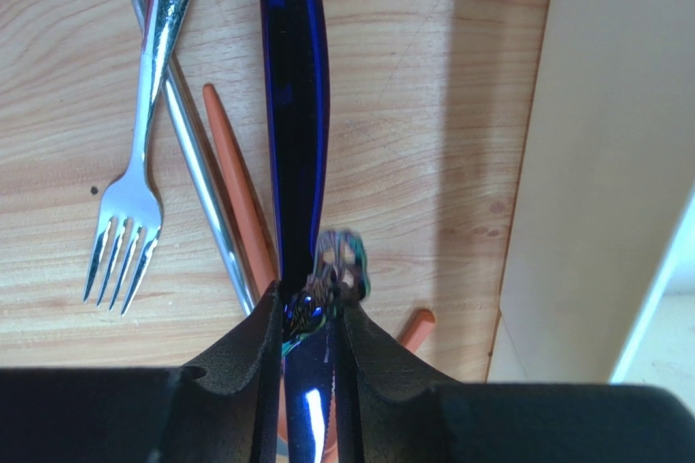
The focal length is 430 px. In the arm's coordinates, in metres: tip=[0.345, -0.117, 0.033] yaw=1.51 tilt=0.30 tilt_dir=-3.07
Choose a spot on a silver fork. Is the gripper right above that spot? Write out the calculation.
Silver fork: at (131, 206)
Going straight down, the gripper lands at: (310, 292)
Gap right in the image: about -0.068 m
Gap up in the image: about 0.021 m
Image right, in the arm's axes = (cos(yaw), sin(yaw)) = (cos(1.51), sin(1.51)) = (0.061, 0.998)
Image up, in the arm's axes = (-sin(yaw), cos(yaw)) = (-0.998, 0.061)
Move = gap right * image right + gap up * image up = -0.068 * (0.061, 0.998) + 0.021 * (-0.998, 0.061) = (-0.025, -0.067) m
New position = tip + move = (0.345, -0.117) + (-0.025, -0.067) = (0.320, -0.184) m
Length of the move = sqrt((-0.025)^2 + (-0.067)^2) = 0.072 m
Lined up (within 0.02 m)? 0.072 >= 0.02, so no
